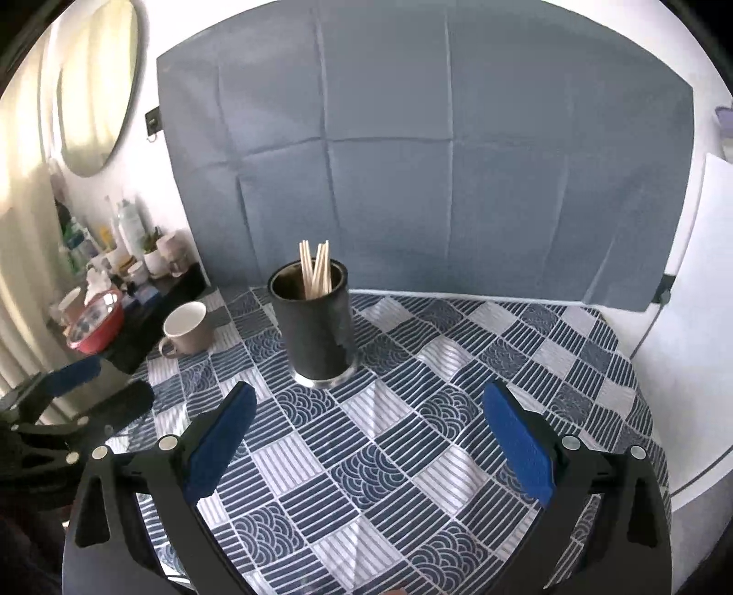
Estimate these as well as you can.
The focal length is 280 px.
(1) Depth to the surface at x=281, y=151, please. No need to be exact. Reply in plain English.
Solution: Along the camera's viewing axis, the surface at x=281, y=151 is 436 mm out.
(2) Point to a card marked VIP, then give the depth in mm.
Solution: I can't answer that: there isn't a card marked VIP in the photo.
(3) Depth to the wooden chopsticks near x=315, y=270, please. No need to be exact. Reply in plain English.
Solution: The distance from the camera to the wooden chopsticks near x=315, y=270 is 395 mm.
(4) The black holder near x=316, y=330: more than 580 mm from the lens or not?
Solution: nope
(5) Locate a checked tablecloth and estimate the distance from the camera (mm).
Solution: x=412, y=440, 342 mm
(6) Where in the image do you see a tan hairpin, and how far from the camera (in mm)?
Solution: I don't see the tan hairpin anywhere in the frame.
